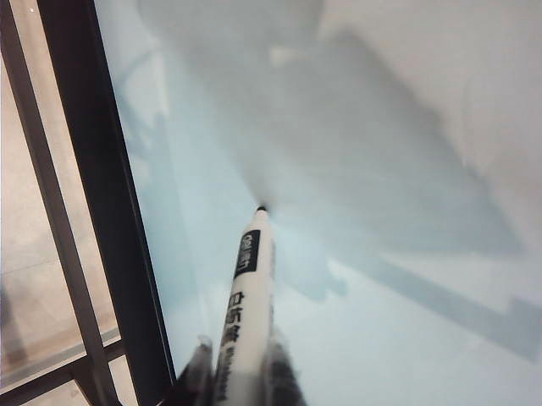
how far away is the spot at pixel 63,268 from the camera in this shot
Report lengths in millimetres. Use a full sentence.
Seen from the camera, the spot at pixel 63,268 lies at a depth of 690 millimetres.
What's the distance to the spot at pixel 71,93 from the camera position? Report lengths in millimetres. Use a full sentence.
Along the camera's viewing axis, the spot at pixel 71,93 is 292 millimetres out.
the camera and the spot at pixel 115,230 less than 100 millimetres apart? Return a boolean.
False
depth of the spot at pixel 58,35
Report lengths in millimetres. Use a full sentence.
Seen from the camera, the spot at pixel 58,35 lies at a depth of 283 millimetres.
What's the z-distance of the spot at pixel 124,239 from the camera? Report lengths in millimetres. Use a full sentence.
In camera coordinates, the spot at pixel 124,239 has a depth of 323 millimetres.
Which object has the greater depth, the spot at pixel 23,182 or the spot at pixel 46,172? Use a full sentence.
Ranking the spot at pixel 23,182 and the spot at pixel 46,172 by depth, the farther comes out as the spot at pixel 23,182.
